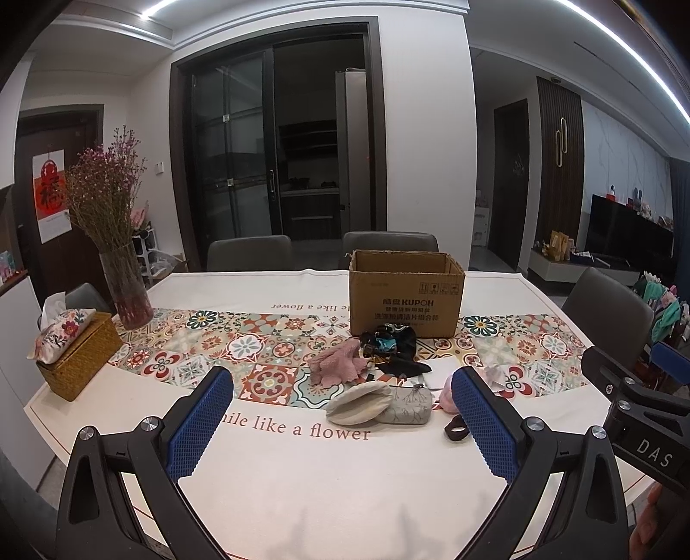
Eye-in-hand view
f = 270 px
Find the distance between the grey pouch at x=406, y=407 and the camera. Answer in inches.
About 14.3 in.

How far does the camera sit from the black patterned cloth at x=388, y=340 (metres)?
0.489 m from the camera.

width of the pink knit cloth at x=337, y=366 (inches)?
It's about 2.7 in across.

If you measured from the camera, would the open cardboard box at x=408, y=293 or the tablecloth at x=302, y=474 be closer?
The tablecloth is the nearer one.

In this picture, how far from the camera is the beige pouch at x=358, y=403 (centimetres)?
37.0 cm.

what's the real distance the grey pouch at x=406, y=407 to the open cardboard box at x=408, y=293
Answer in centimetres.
That's roughly 22.6 cm.

